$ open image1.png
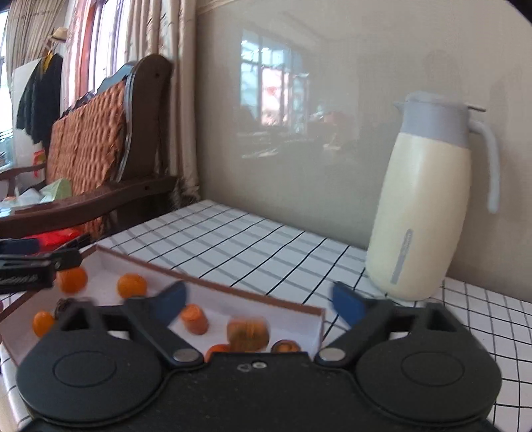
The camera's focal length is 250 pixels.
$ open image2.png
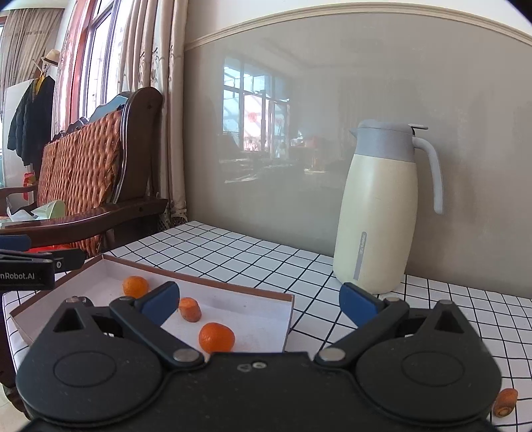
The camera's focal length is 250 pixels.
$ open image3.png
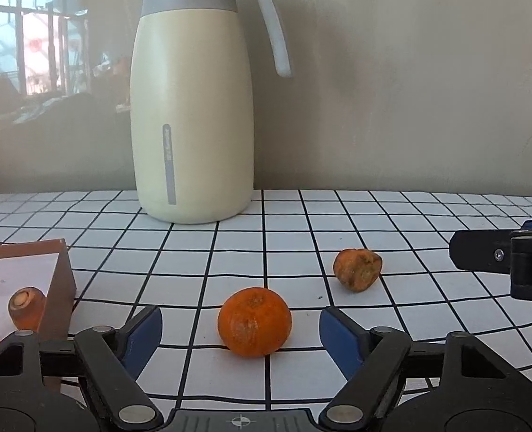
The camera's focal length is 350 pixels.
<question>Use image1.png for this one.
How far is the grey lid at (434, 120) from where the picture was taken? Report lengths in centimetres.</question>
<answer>21.6</answer>
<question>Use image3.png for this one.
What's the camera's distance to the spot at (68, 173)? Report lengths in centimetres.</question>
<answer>47.5</answer>
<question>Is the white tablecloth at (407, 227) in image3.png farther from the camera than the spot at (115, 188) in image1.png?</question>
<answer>No.</answer>
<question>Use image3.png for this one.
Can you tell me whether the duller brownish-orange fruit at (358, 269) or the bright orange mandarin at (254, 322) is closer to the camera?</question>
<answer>bright orange mandarin</answer>
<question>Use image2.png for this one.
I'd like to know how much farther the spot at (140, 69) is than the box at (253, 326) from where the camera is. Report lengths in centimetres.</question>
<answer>32.3</answer>
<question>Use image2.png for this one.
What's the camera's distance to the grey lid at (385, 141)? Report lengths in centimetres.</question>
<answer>30.8</answer>
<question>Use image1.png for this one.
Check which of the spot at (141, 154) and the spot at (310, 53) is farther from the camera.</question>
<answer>spot at (141, 154)</answer>
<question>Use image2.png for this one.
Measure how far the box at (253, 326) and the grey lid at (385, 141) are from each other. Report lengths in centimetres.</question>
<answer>31.1</answer>
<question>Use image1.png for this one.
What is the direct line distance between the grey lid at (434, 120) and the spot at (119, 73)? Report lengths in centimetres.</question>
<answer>85.3</answer>
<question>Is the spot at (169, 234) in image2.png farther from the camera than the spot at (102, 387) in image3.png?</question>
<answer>Yes.</answer>
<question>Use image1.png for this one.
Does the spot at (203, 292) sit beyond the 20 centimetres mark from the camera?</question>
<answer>Yes.</answer>
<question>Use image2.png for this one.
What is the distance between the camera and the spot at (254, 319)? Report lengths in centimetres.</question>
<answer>31.0</answer>
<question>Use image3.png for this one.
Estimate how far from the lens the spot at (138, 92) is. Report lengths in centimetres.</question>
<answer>31.7</answer>
